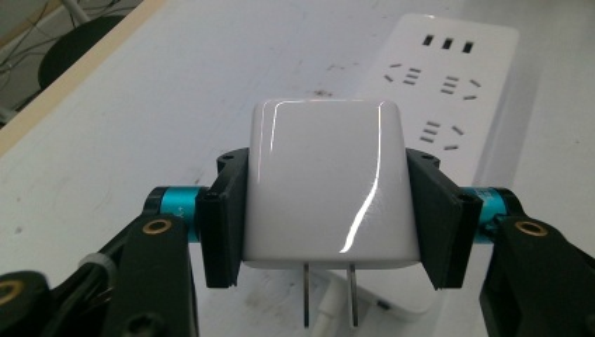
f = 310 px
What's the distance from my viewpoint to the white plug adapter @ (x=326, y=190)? Somewhere near 0.089 m.
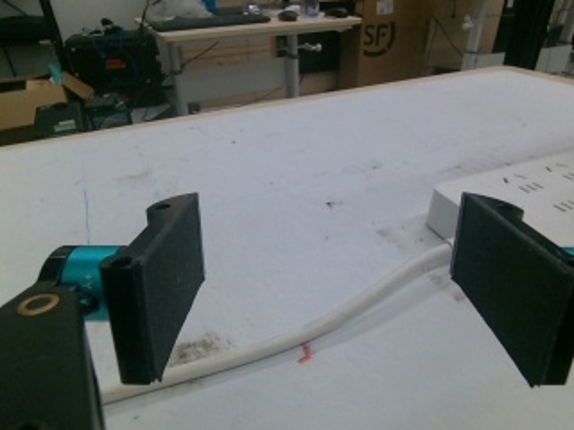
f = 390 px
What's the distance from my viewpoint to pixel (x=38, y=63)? Somewhere near 2.611 m.
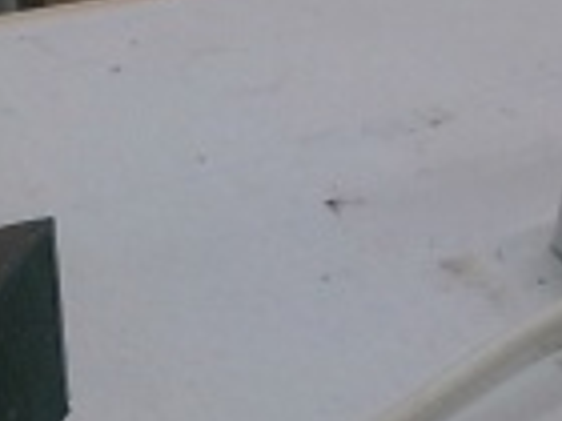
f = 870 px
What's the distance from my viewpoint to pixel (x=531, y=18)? Somewhere near 0.458 m.
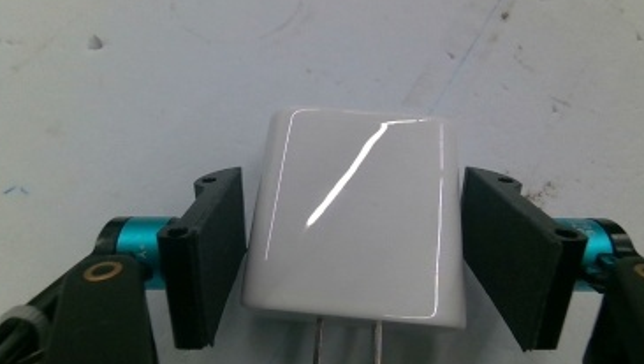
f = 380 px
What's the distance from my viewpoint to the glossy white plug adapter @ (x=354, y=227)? Somewhere near 0.076 m.
